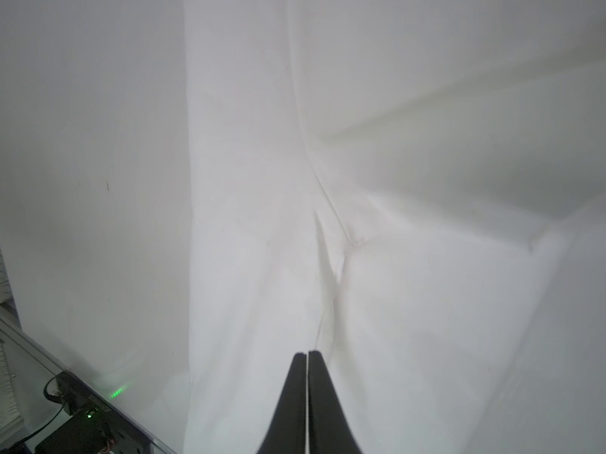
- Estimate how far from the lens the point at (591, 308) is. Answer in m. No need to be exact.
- Roughly 0.12 meters.
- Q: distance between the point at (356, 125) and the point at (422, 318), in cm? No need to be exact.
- About 12 centimeters, straight-line.
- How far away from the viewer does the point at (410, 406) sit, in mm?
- About 182 millimeters from the camera.
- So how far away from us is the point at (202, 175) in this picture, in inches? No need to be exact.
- Maybe 8 inches.
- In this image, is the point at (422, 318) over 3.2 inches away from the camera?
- yes
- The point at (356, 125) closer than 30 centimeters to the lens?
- yes
